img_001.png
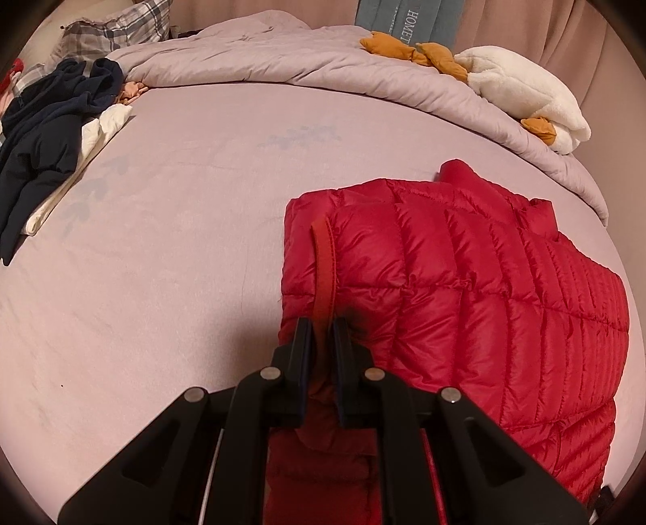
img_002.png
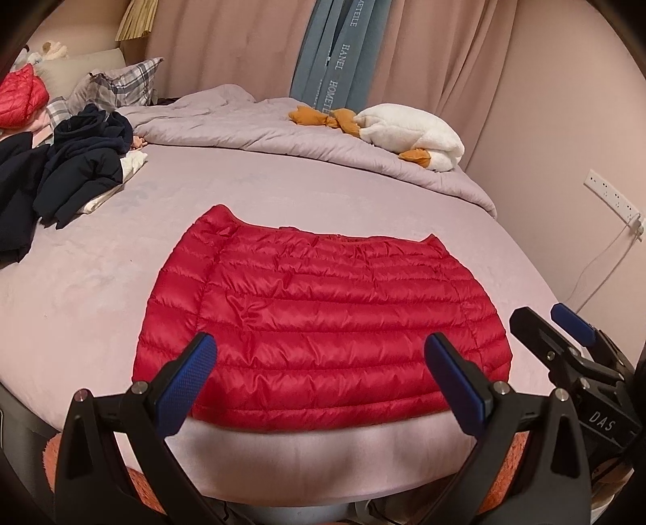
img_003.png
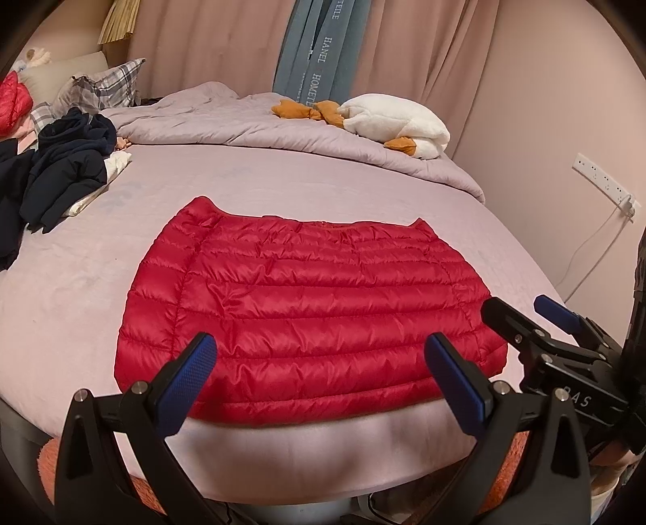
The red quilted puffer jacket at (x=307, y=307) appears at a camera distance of 0.198 metres.
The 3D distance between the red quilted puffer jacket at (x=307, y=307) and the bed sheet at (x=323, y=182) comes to 0.482 metres.
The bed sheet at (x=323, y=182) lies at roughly 0.613 metres from the camera.
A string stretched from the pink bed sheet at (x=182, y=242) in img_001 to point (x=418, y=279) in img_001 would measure 0.177 metres.
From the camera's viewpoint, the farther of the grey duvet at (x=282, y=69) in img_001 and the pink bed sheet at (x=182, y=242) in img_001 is the grey duvet.
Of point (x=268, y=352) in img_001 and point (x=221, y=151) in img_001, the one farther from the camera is point (x=221, y=151) in img_001.
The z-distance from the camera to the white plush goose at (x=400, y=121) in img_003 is 0.812 metres.
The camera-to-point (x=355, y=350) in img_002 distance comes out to 0.194 metres.
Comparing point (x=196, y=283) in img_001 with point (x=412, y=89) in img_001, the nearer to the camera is point (x=196, y=283) in img_001.
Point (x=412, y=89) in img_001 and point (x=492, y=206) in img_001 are 0.331 metres apart.
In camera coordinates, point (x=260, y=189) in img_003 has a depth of 0.516 metres.
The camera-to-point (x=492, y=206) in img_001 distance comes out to 0.207 metres.
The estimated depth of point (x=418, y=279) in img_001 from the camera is 0.117 metres.
